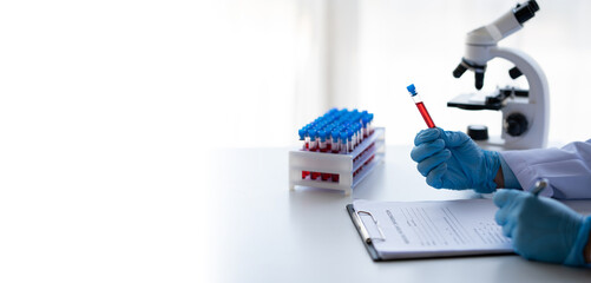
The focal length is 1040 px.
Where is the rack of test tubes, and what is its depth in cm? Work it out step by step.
Location: (336, 151)
Edges: (289, 178), (382, 127)
Size in the image = √((382 − 289)² + (178 − 127)²) = 106 px
Real size ≈ 16.2 cm
Depth = focal length × real size ÷ size in the image = 1040 × 16.2 ÷ 106 = 158.9 cm
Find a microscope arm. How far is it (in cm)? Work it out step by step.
Location: (534, 98)
Edges: (517, 50), (538, 146)
Size in the image = √((538 − 517)² + (146 − 50)²) = 98 px
Real size ≈ 17.2 cm
Depth = focal length × real size ÷ size in the image = 1040 × 17.2 ÷ 98 = 182.5 cm
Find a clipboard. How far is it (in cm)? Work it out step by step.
Location: (428, 229)
Edges: (353, 223), (510, 239)
Size in the image = √((510 − 353)² + (239 − 223)²) = 158 px
Real size ≈ 21.5 cm
Depth = focal length × real size ÷ size in the image = 1040 × 21.5 ÷ 158 = 141.5 cm
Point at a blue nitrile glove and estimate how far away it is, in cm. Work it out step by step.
Location: (454, 160)
Edges: (414, 144), (493, 177)
Size in the image = √((493 − 414)² + (177 − 144)²) = 86 px
Real size ≈ 12.9 cm
Depth = focal length × real size ÷ size in the image = 1040 × 12.9 ÷ 86 = 156.0 cm
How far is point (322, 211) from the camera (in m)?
1.507
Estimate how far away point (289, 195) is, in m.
1.579
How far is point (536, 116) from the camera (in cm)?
179.9
